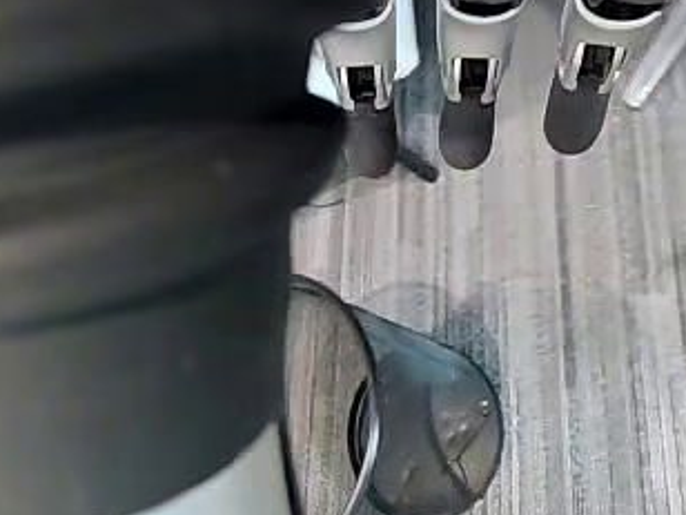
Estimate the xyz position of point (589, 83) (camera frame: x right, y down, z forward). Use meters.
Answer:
(0.053, -0.037, 0.138)

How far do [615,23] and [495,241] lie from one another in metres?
0.613

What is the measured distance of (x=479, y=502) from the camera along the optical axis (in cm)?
68.7

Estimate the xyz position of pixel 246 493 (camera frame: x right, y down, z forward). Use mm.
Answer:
(-9, 22, 68)

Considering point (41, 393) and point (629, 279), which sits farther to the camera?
point (629, 279)

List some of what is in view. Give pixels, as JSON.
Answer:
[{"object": "small bin", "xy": [428, 447]}]

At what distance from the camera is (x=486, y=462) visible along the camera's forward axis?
2.184ft

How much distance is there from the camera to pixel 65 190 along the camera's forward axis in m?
0.053

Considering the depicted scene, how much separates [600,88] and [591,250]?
21.61 inches

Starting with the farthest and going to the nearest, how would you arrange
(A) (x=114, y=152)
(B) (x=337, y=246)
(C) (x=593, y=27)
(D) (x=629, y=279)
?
(B) (x=337, y=246) → (D) (x=629, y=279) → (C) (x=593, y=27) → (A) (x=114, y=152)

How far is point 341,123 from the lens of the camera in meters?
0.067

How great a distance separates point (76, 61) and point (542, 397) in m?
0.669

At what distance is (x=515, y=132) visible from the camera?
0.720m

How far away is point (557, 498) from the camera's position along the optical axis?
640 millimetres

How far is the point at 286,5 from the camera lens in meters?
0.054

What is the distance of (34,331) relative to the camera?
0.183 ft

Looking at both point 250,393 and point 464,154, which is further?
point 464,154

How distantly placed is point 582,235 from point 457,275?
14.5 cm
